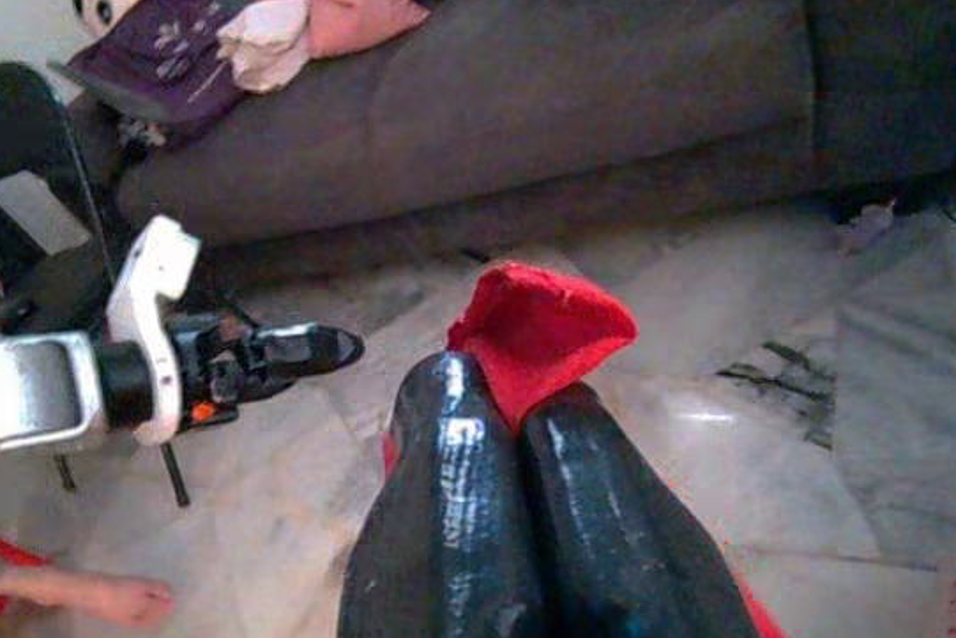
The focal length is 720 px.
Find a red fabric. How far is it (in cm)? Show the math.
Location: (538, 327)
Opposite edges: (491, 268), (577, 379)
Size in pixels = sqrt((577 - 491)^2 + (379 - 268)^2) = 140 px
Real size: about 1.7 cm
Depth = focal length * real size / size in pixels = 720 * 1.7 / 140 = 8.7 cm
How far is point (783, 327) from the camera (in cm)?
105.5
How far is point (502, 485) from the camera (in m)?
0.065
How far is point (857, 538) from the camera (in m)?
0.839
